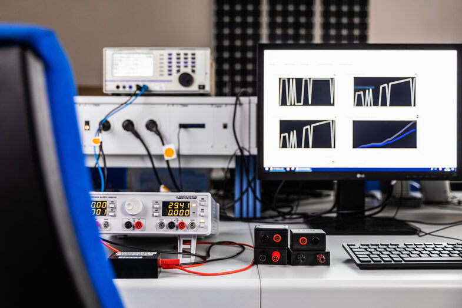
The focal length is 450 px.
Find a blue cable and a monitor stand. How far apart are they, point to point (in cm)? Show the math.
Blue cable: pixel (103, 121), depth: about 124.8 cm
Monitor stand: pixel (356, 215), depth: about 124.0 cm
Gap across the image: about 74.9 cm
Depth gap = 124.8 - 124.0 = 0.8 cm
Total distance = sqrt(gap across the image^2 + depth gap^2) = sqrt(74.9^2 + 0.8^2) = 74.9 cm
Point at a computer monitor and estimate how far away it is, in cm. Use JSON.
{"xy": [358, 119], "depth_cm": 114.6}
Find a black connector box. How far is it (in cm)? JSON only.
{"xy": [136, 264], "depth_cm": 86.5}
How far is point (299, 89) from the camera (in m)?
1.141
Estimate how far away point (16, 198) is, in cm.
54.3
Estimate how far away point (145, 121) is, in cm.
125.9
